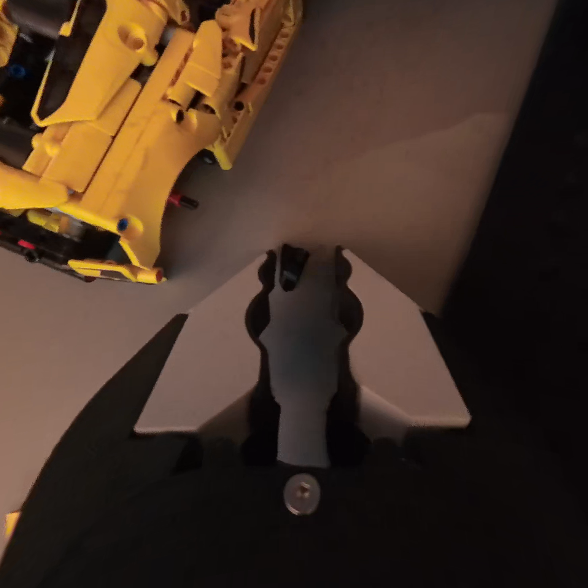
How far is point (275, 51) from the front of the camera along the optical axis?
16.2 centimetres

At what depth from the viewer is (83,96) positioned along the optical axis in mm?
109

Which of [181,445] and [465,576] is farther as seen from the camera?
[181,445]

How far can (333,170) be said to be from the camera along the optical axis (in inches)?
6.35

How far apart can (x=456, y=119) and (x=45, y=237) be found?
0.683 feet

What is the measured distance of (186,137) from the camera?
12.2 cm

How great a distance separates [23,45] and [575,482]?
276 mm

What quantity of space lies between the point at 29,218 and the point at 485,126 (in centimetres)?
23.7

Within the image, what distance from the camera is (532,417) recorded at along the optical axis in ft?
0.406

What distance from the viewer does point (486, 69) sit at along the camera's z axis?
0.541 feet

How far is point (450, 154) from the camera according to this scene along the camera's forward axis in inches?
6.29

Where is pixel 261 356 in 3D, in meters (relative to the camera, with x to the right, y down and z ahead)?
(-0.008, 0.016, 0.081)

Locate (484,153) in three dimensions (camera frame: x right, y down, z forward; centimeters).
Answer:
(10.5, -7.8, 15.9)

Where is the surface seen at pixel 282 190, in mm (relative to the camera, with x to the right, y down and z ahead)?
(-6, -56, 161)

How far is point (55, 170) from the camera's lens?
0.364 ft

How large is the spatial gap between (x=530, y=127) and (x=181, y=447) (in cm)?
20.4

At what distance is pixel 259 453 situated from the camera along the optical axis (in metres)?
0.145

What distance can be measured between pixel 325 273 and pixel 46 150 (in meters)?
0.120

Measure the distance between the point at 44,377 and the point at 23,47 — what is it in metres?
0.139
